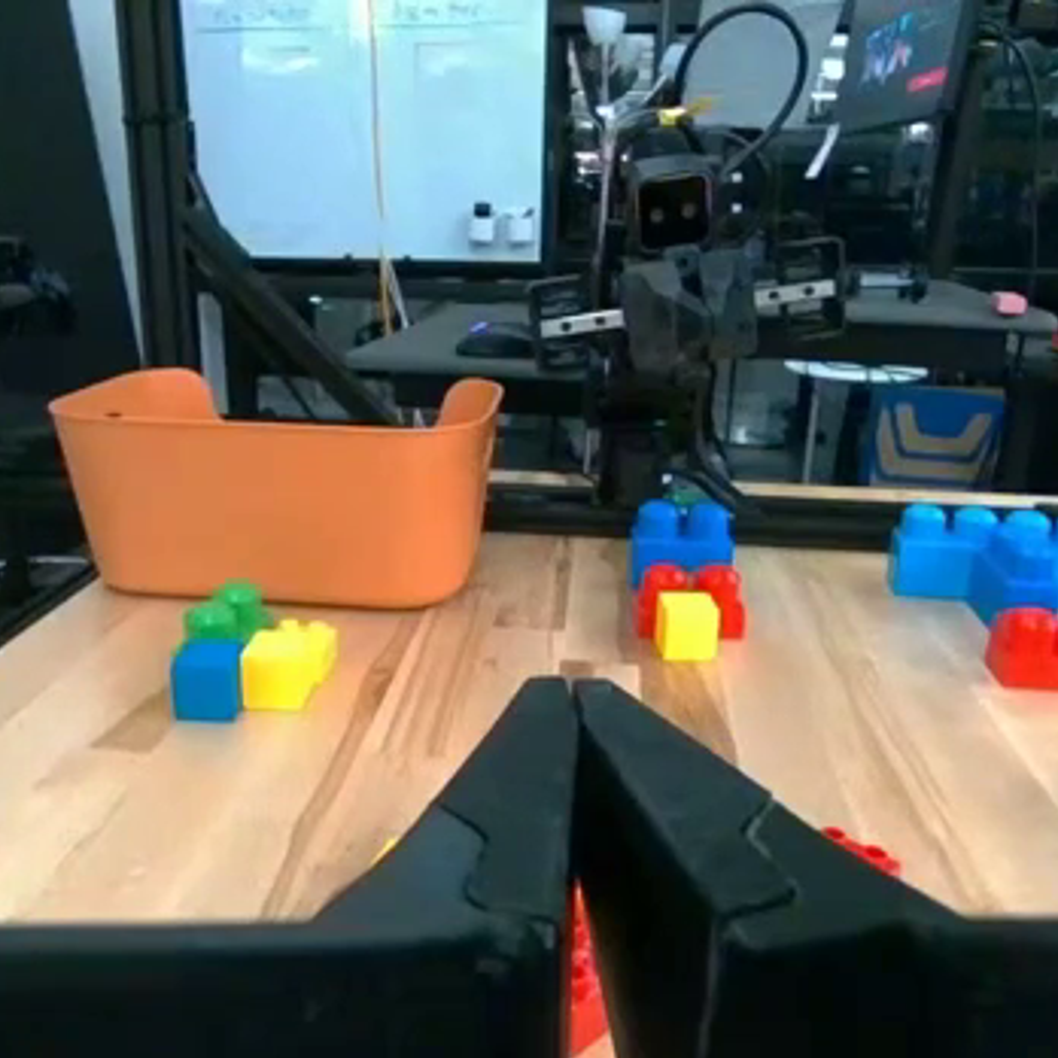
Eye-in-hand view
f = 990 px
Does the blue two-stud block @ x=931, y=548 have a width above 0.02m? yes
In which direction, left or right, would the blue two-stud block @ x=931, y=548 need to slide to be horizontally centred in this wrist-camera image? left
